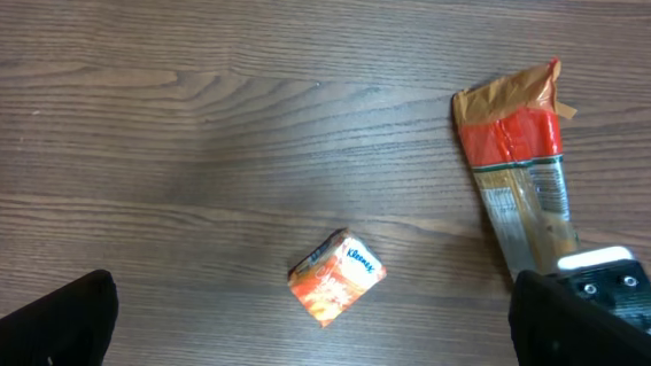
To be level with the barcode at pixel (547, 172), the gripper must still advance 185 millimetres.
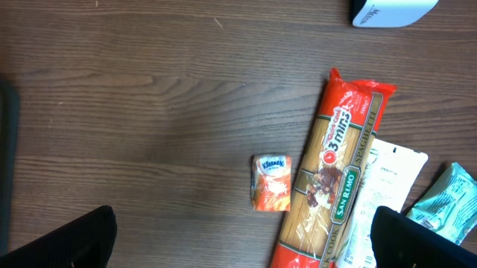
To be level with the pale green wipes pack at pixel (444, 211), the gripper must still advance 179 millimetres.
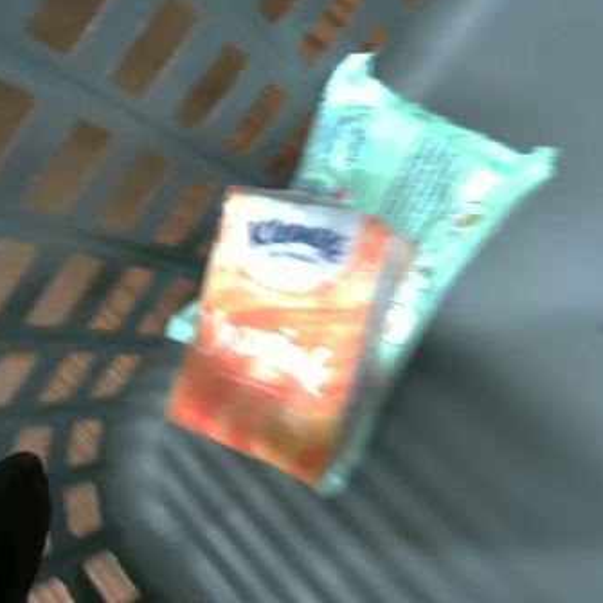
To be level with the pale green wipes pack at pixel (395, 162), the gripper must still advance 102 millimetres.
